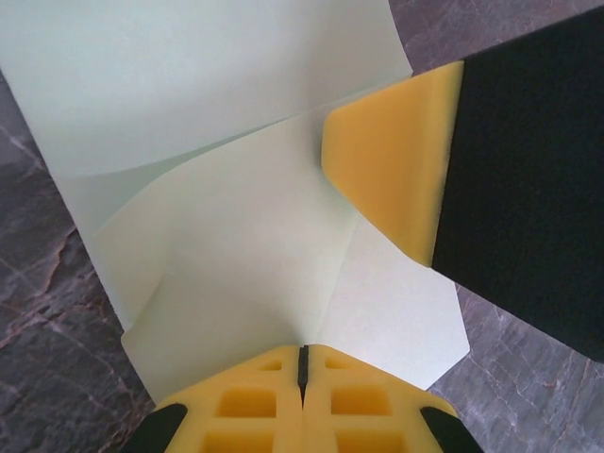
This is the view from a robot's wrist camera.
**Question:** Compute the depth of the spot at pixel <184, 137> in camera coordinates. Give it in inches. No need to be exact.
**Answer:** The camera is 3 inches from the spot at pixel <184, 137>.

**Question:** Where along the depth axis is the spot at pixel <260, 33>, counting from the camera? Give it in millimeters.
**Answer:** Roughly 85 millimeters.

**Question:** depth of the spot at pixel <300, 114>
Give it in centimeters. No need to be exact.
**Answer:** It's 9 centimeters away.

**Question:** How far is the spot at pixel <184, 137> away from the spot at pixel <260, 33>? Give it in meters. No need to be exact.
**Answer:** Looks like 0.03 meters.

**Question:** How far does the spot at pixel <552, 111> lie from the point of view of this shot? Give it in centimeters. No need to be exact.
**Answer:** The depth is 5 centimeters.

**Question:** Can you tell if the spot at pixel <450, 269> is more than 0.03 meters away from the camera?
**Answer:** Yes

